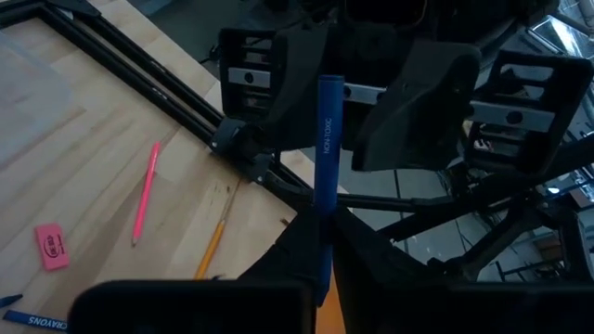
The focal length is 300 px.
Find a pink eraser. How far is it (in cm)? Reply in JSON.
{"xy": [50, 237], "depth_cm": 31.7}
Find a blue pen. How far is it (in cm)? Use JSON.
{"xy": [330, 83], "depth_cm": 8.9}
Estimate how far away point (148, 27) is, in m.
0.589
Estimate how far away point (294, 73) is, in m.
0.146
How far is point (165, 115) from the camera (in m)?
0.515
